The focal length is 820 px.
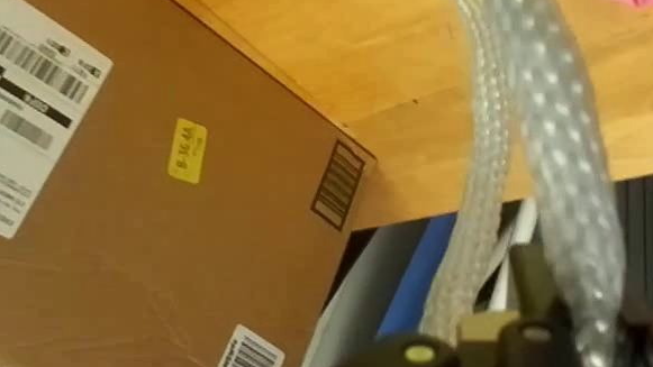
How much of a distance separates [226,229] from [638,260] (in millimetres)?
826

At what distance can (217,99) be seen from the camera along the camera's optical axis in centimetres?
68.0

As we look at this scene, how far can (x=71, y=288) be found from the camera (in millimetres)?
574

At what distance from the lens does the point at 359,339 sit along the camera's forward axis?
5.263 feet

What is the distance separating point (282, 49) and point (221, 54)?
5.1 cm

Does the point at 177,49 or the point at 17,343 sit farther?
the point at 177,49

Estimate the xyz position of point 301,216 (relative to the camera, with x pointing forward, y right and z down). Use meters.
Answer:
(0.707, -0.020, 0.028)

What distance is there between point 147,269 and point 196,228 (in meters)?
0.051

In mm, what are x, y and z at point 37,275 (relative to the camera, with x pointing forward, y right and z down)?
(564, -187, 60)

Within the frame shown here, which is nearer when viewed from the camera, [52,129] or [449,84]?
[52,129]

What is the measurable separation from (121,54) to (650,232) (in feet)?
3.151

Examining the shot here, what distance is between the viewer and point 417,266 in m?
1.592

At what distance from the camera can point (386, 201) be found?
0.839 meters

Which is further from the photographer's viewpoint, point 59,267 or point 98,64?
point 98,64

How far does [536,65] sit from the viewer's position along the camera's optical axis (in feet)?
0.459

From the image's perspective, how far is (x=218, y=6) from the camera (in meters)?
0.668

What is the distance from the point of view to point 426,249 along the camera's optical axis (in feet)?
5.265
